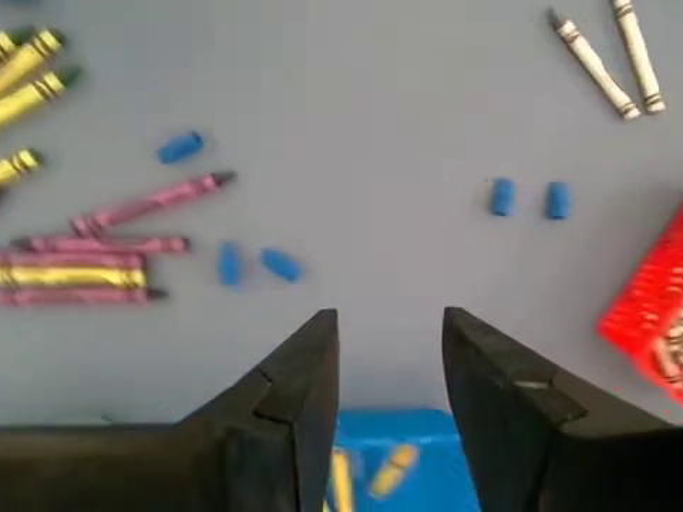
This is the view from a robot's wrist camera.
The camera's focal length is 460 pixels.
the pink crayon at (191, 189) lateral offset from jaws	Left by 4.0 inches
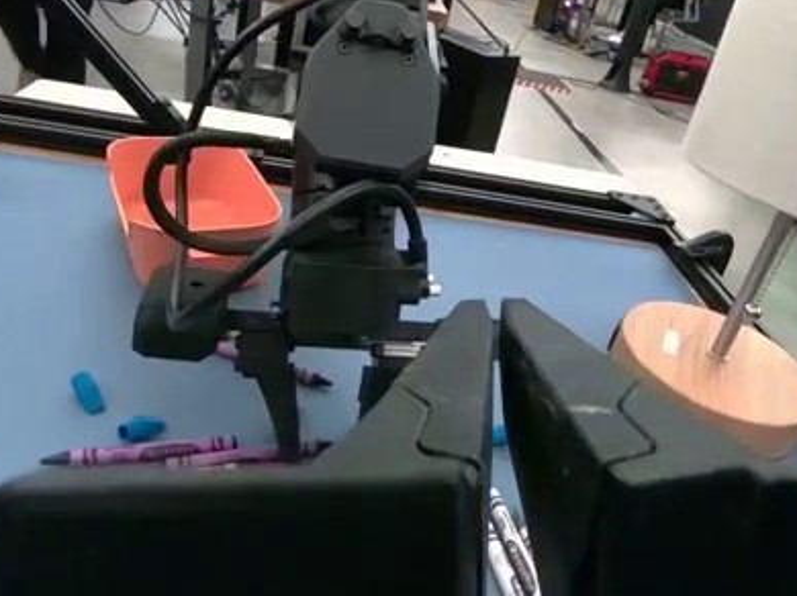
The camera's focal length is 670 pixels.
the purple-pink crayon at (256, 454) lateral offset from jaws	Left by 4.0 inches
